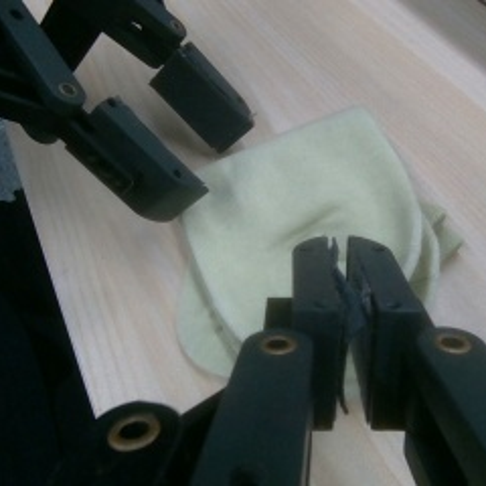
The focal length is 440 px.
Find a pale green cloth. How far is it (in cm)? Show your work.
Position in the image: (316, 185)
Opposite edges: (185, 281), (411, 192)
Apparent span = √((411 - 185)² + (281 - 192)²) = 243 px
Real span ≈ 8.8 cm
Distance from the camera = focal length × real span / apparent span = 440 × 8.8 / 243 = 15.9 cm
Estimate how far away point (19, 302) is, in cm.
27.7
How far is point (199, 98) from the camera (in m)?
0.177
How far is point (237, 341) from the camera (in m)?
0.146
